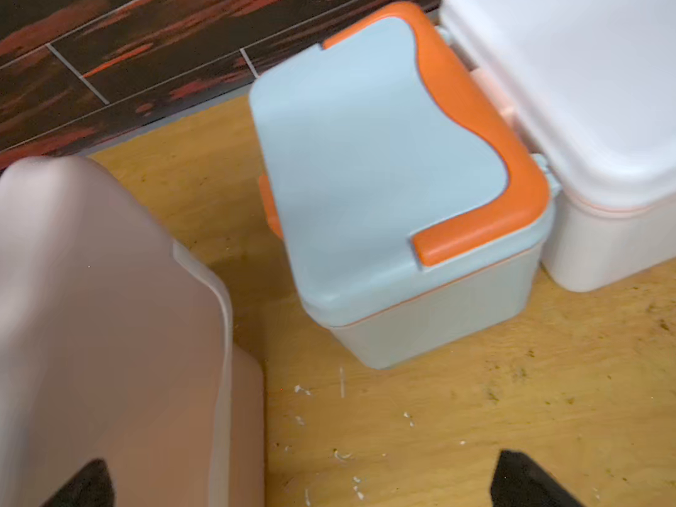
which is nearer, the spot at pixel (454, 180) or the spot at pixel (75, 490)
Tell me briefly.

Going with the spot at pixel (75, 490).

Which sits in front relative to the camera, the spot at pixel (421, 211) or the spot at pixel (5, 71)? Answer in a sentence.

The spot at pixel (421, 211) is closest.

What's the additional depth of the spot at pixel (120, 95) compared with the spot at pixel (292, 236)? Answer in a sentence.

The spot at pixel (120, 95) is 33.3cm farther back.

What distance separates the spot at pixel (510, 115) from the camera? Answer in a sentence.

I'd estimate 26.6cm.

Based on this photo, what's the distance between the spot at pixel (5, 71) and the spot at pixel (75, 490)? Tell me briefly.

Looks like 67.5cm.

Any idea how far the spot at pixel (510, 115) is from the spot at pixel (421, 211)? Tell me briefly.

8.5cm or so.

